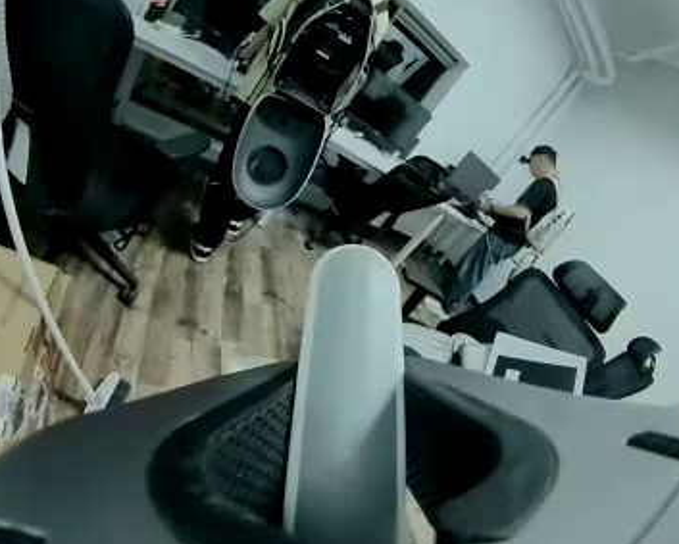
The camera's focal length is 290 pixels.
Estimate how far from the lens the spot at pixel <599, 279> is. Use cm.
It's about 98.0 centimetres away.
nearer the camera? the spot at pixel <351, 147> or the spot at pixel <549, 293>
The spot at pixel <549, 293>, by the look of it.
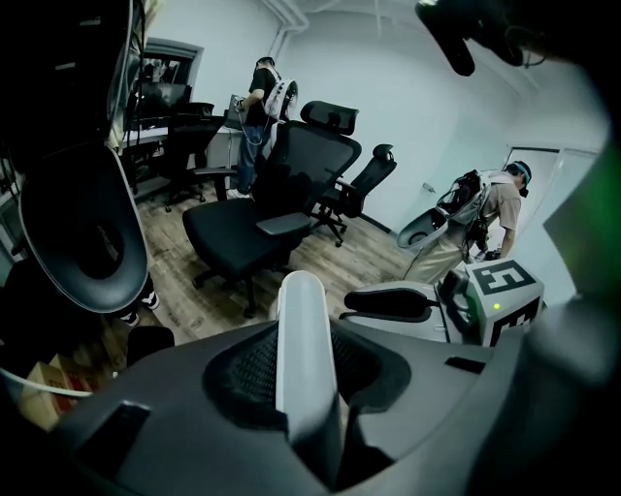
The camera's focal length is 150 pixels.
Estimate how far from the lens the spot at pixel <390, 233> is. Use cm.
It's about 238.4 centimetres away.
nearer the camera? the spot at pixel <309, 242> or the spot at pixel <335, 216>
The spot at pixel <309, 242>, by the look of it.
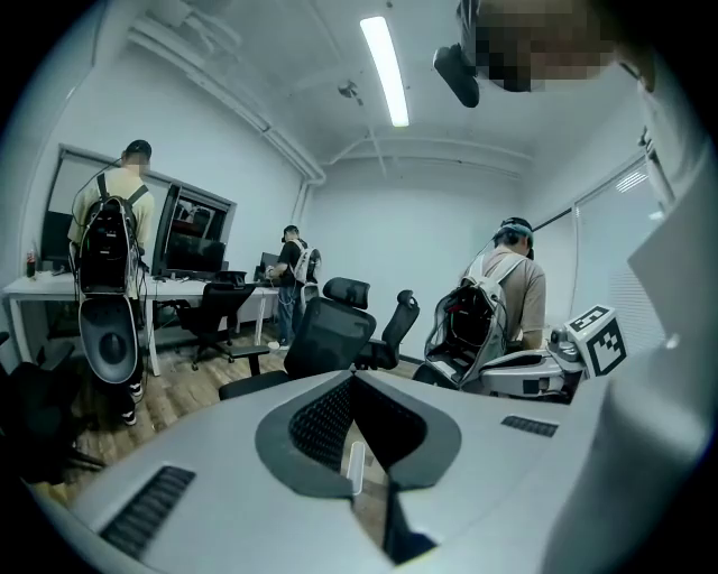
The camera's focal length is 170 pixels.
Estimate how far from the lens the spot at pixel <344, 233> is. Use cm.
It's about 293.1 centimetres away.
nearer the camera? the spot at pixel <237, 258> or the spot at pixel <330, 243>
The spot at pixel <237, 258>, by the look of it.
